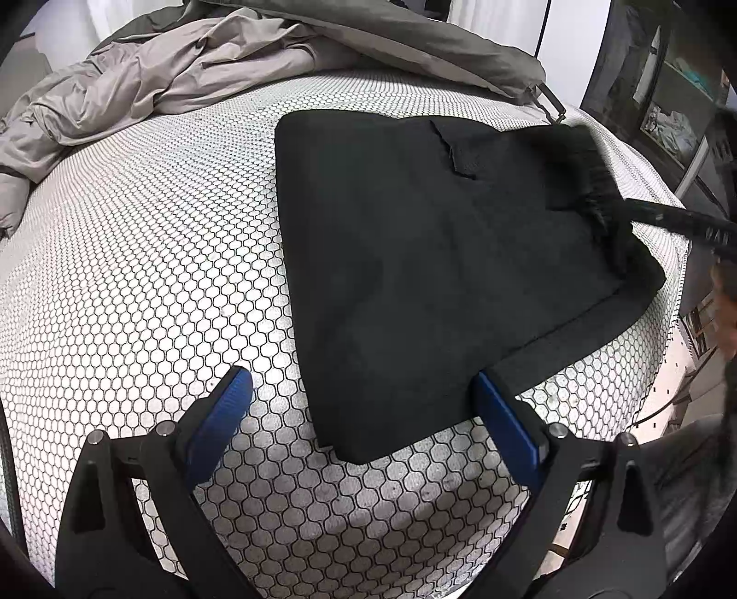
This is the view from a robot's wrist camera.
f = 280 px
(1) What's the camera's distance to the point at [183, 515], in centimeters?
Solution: approx. 4.1 cm
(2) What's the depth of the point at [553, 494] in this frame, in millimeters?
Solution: approx. 44 mm
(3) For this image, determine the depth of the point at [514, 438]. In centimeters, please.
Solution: approx. 7.8 cm
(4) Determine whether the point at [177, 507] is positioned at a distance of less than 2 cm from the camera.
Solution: no
